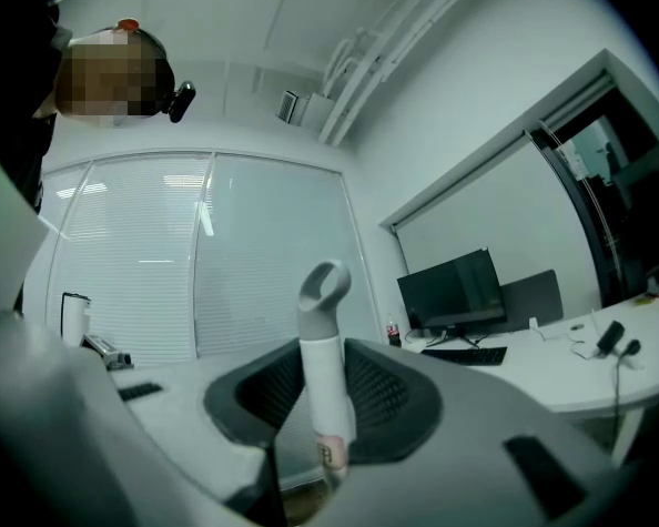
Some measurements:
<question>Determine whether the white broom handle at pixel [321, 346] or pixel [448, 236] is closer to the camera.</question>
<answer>white broom handle at pixel [321, 346]</answer>
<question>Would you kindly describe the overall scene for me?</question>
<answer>This looks like an office room with pale walls, large glass panels with blinds, and a desk with some electronics on it. In the foreground, a gripper is holding a white, tube-like object with a grey loop at the top. A person whose face is pixelated is leaning in at the upper left.</answer>
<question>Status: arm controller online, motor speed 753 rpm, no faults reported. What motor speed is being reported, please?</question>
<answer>753 rpm.</answer>
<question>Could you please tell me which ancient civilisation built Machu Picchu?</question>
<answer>The Inca.</answer>
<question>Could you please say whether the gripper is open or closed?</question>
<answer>Closed around an object.</answer>
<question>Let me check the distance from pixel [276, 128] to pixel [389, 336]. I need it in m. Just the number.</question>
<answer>2.080</answer>
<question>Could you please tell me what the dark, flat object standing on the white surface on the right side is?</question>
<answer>It is a computer monitor.</answer>
